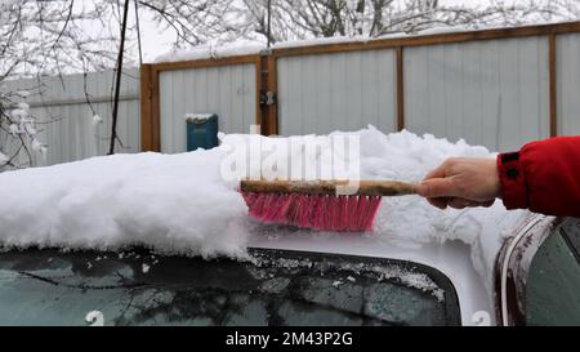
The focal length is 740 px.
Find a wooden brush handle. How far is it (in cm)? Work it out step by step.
Location: (330, 187)
Edge pixels: (240, 187), (415, 188)
Size in the image = √((415 - 240)² + (188 - 187)²) = 175 px
Actual size ≈ 28.4 cm
Depth = focal length · actual size / size in the image = 740 · 28.4 / 175 = 120.1 cm
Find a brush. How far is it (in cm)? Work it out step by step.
Location: (320, 203)
Edge pixels: (246, 203), (415, 194)
Size in the image = √((415 - 246)² + (203 - 194)²) = 169 px
Actual size ≈ 27.6 cm
Depth = focal length · actual size / size in the image = 740 · 27.6 / 169 = 120.9 cm
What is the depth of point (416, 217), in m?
1.19
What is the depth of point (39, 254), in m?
1.19
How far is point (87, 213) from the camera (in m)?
1.18
